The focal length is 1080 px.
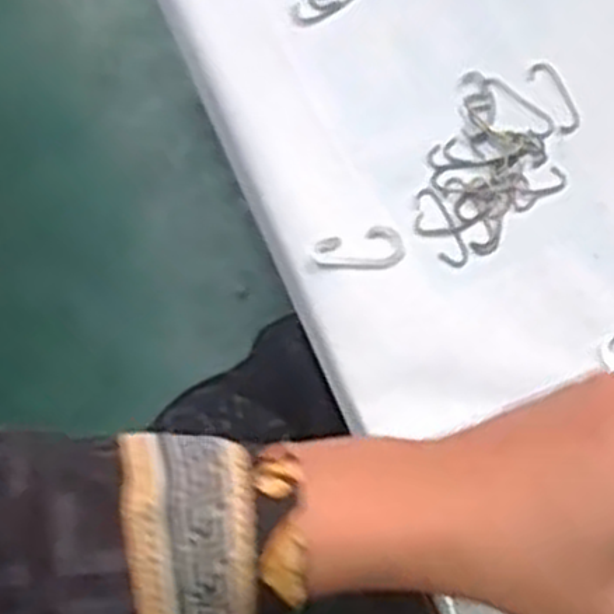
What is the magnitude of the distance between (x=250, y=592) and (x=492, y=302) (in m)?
0.172

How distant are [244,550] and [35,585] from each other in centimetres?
5.8

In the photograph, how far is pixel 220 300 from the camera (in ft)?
4.553

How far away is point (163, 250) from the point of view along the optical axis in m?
1.395

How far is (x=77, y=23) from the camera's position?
1465 millimetres

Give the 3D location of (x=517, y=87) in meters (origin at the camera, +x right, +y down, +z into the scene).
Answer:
(0.091, -0.094, 0.463)

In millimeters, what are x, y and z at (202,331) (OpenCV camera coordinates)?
(-129, 32, 1386)

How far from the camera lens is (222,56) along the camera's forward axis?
0.478 metres

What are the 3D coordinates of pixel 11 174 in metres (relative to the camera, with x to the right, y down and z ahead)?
(-0.365, -0.164, 1.411)

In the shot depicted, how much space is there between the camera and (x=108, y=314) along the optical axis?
1.390 metres

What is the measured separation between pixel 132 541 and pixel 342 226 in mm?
182

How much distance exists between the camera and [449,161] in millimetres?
453

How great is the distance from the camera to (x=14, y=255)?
1390mm

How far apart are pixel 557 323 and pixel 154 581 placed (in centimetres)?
19.5

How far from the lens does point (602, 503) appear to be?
29.4cm

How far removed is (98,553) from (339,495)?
6.9 cm

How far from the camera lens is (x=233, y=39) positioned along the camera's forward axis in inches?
18.96
